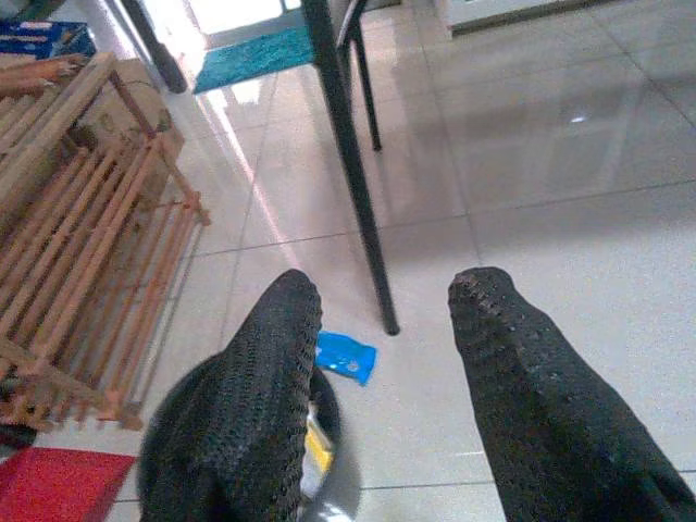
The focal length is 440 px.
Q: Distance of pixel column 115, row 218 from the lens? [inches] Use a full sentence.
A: Pixel column 115, row 218 is at a depth of 32.0 inches.
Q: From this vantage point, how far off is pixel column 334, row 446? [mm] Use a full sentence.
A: From the viewpoint of this photo, pixel column 334, row 446 is 523 millimeters away.
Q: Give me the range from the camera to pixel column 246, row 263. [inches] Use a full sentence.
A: In this image, the depth of pixel column 246, row 263 is roughly 39.9 inches.
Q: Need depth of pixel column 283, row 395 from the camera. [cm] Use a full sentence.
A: Looking through the camera, pixel column 283, row 395 is about 6.3 centimeters away.
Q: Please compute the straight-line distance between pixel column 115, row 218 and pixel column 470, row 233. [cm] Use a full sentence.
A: Between pixel column 115, row 218 and pixel column 470, row 233, the distance is 70.0 centimeters.
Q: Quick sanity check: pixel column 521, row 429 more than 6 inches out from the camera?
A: No
